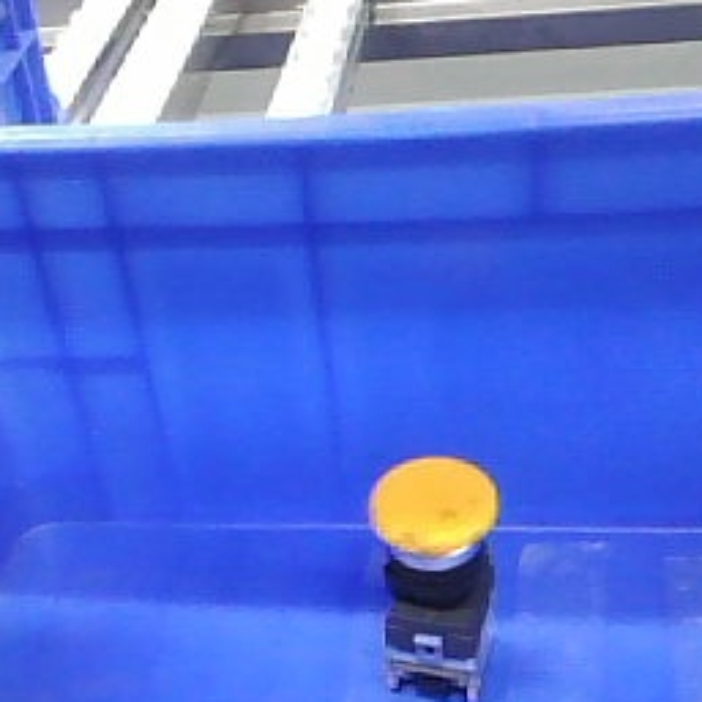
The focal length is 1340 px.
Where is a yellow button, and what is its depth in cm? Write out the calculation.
Position in the image: (432, 503)
Edges: (370, 506), (498, 506)
Apparent span = 498 - 370 = 128 px
Physical span ≈ 3.8 cm
Depth = focal length · physical span / apparent span = 1340 · 3.8 / 128 = 39.8 cm
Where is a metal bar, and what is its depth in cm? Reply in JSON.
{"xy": [146, 75], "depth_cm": 81.7}
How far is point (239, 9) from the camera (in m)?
1.020
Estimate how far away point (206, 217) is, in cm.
42.4
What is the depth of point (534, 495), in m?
0.478
